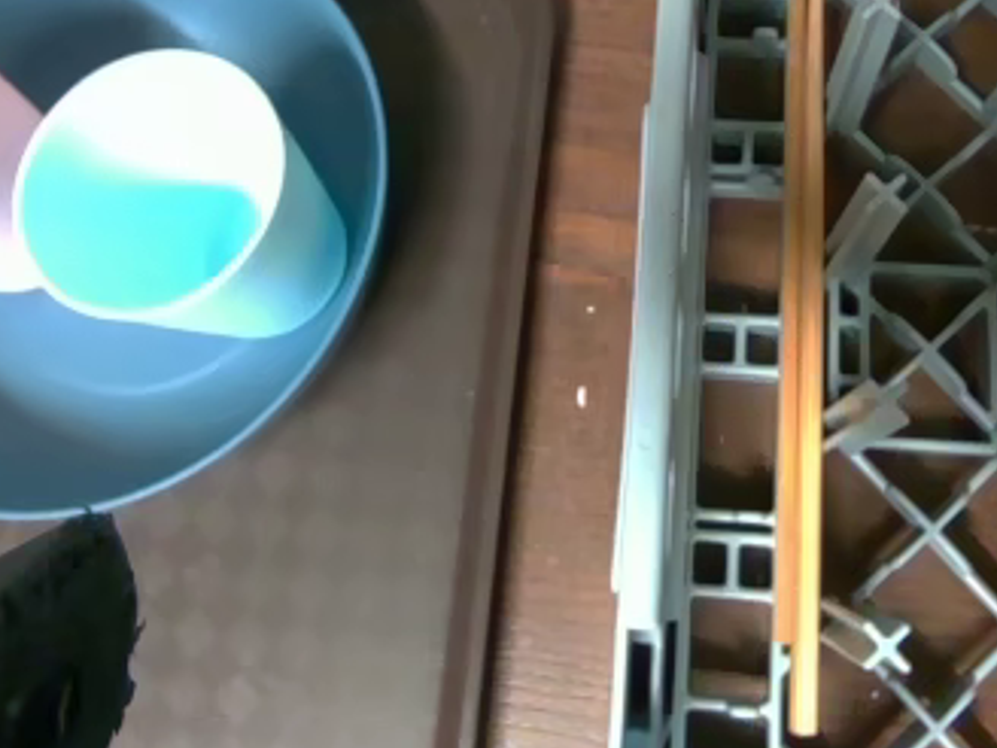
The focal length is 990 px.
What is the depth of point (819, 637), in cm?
29.6
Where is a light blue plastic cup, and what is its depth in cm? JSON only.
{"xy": [177, 223], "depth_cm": 32.0}
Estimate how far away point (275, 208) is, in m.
0.262
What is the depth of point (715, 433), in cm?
32.1
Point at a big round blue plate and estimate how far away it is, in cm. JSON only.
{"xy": [22, 408], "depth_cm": 33.2}
